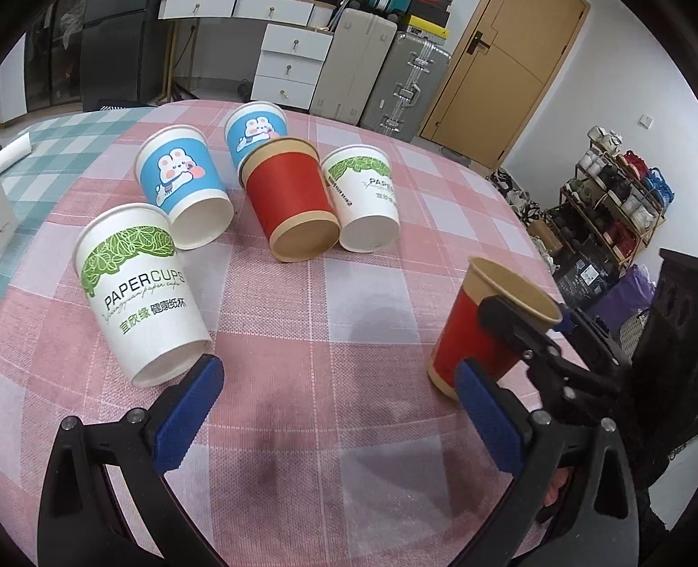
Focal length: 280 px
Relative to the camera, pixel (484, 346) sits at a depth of 6.7 in.
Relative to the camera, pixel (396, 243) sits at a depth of 13.1 in.
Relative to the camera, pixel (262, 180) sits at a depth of 9.2 in.
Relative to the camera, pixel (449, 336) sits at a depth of 7.8 in.
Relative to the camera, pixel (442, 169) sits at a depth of 21.9 in.
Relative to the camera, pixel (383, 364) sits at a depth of 9.1 in.
